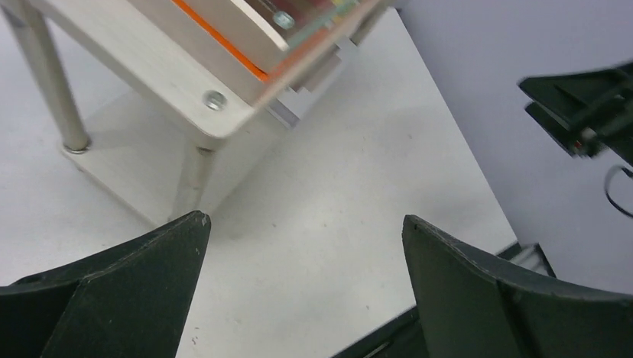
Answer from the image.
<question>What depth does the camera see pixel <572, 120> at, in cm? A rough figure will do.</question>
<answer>~33 centimetres.</answer>
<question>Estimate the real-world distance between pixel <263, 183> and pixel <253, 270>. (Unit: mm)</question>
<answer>~146 millimetres.</answer>
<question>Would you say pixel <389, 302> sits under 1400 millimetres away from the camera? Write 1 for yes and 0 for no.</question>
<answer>1</answer>
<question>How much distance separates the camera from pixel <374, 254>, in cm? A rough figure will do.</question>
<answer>~61 centimetres.</answer>
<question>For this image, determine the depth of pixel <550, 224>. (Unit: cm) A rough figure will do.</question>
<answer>~77 centimetres.</answer>
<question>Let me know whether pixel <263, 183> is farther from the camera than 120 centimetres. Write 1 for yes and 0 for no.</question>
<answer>0</answer>
